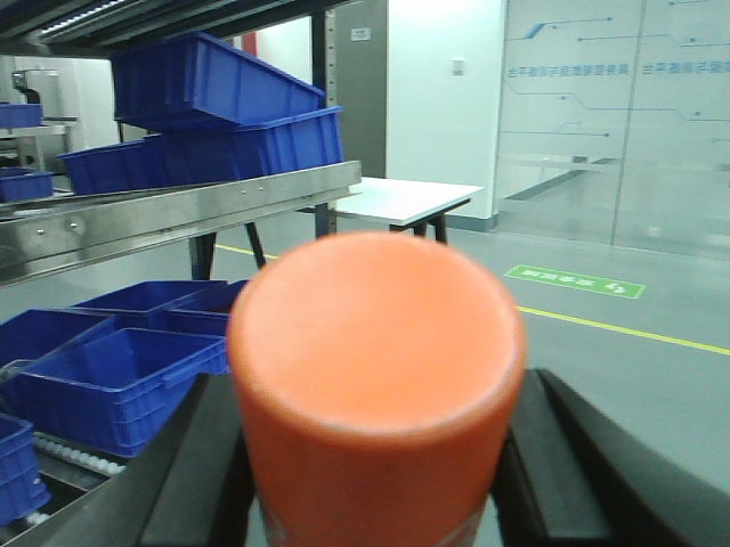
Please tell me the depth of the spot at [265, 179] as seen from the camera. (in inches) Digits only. 48.7
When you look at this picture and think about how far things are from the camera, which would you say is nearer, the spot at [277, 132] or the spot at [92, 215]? spot at [92, 215]
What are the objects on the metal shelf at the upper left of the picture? They are blue plastic bins.
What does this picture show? A blurry, rounded orange object is held up close between dark gripper fingers, with an indoor work area of metal shelving, blue bins and a grey floor behind it.
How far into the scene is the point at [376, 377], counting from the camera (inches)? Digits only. 3.0
